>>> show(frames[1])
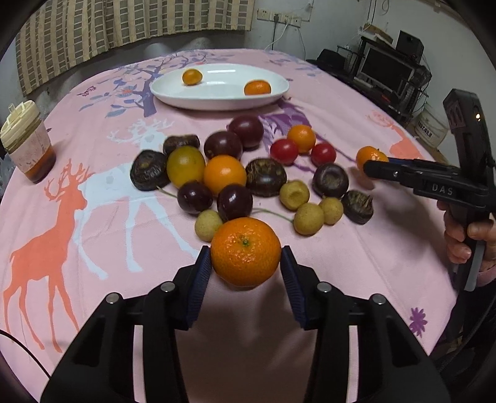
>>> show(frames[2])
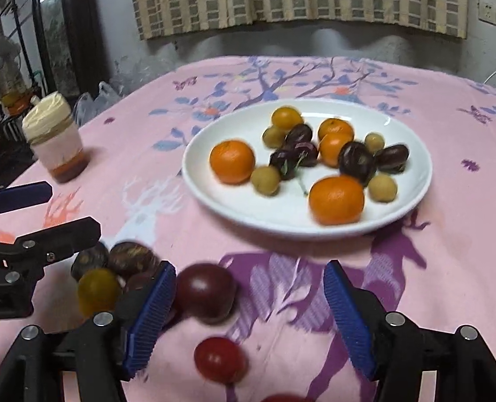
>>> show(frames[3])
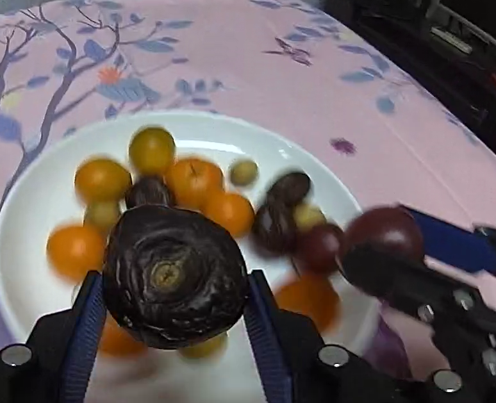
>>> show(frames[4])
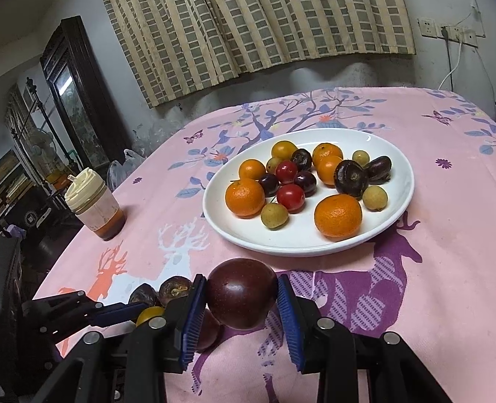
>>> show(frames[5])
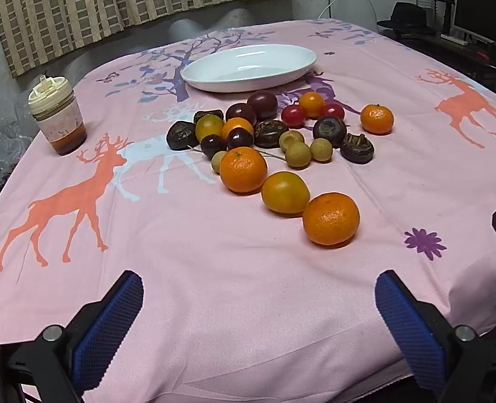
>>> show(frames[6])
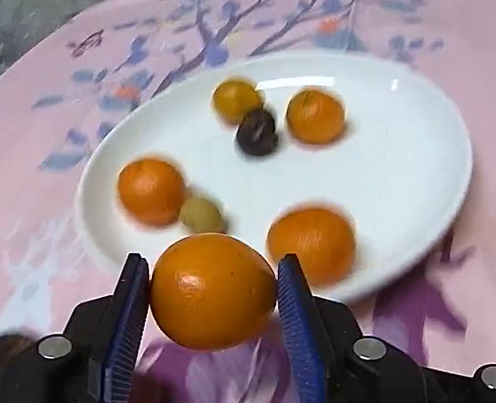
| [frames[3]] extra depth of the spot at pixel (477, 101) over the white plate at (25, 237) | 68.9 cm |
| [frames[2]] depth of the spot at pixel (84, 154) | 36.5 cm |
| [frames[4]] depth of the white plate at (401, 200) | 18.0 cm |
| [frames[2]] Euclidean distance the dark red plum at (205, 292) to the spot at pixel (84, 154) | 33.3 cm |
